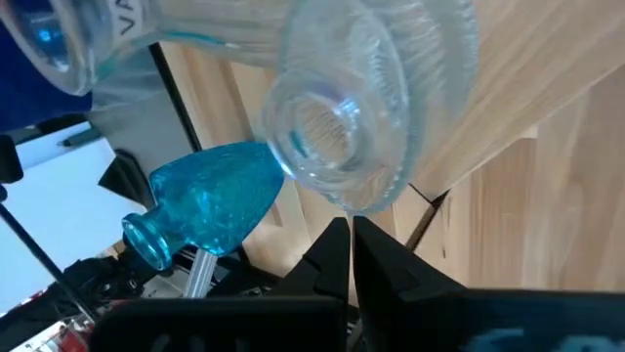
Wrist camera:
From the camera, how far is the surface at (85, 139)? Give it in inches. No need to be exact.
111 in
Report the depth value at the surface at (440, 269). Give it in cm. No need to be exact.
25 cm
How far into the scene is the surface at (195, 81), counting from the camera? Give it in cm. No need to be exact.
31 cm
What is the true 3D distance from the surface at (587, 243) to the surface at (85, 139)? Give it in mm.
3477 mm
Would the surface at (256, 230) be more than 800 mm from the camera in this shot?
no
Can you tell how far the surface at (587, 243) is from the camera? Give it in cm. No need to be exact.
18 cm
